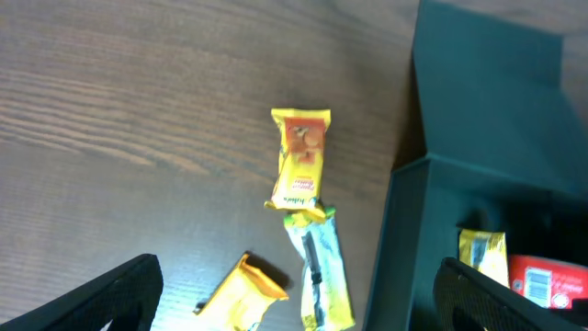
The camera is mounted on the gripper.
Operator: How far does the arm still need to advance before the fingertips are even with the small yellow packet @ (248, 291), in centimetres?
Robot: About 13.0 centimetres.
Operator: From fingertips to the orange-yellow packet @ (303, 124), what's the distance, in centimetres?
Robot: Close to 23.4 centimetres.
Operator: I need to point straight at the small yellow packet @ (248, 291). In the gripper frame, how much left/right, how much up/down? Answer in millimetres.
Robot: Shift 45 millimetres to the left and 158 millimetres down.
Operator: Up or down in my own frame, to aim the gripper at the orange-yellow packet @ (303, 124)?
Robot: You'd move down.
